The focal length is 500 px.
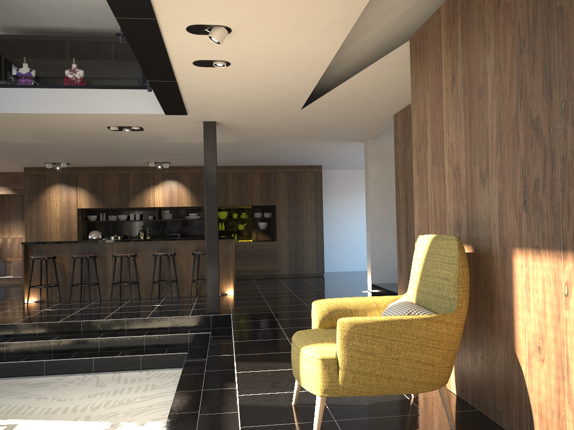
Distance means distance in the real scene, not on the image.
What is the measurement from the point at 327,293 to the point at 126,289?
3.53m

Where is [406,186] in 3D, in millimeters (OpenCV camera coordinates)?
(1546, -454, 6422)

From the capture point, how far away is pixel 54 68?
2819cm

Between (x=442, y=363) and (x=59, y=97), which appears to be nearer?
(x=442, y=363)

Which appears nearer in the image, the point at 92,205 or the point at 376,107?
the point at 376,107

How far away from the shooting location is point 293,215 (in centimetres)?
1204

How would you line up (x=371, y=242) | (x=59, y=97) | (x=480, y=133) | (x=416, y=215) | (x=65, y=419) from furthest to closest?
1. (x=371, y=242)
2. (x=59, y=97)
3. (x=65, y=419)
4. (x=416, y=215)
5. (x=480, y=133)

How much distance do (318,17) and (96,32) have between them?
28.3 metres

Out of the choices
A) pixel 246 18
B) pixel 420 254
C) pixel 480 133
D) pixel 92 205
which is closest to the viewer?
pixel 480 133

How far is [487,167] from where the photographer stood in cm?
290

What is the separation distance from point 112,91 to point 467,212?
4.97 m

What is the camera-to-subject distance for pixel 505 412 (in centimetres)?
277

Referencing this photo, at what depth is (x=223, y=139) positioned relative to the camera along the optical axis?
27.6 ft

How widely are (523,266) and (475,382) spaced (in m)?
0.93

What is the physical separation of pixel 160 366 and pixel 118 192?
20.9ft

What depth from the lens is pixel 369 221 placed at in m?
8.84

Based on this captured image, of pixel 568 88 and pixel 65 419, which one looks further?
pixel 65 419

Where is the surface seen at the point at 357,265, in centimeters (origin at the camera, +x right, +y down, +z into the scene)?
(186, 116, 1312)

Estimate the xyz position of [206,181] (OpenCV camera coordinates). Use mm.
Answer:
(-1133, -570, 6955)

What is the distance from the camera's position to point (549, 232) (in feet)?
7.76

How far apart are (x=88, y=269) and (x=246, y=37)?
224 inches

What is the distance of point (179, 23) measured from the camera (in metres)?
3.67

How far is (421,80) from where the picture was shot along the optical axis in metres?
3.83
